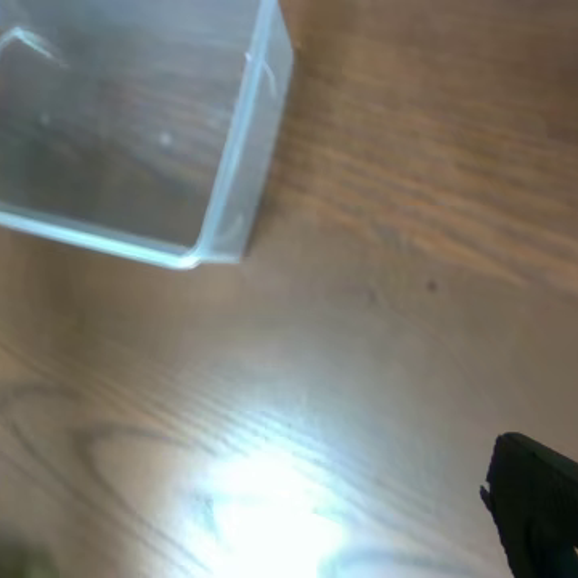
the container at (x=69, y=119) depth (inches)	17
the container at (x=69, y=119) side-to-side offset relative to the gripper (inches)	6 left
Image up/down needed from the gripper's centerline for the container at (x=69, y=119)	up
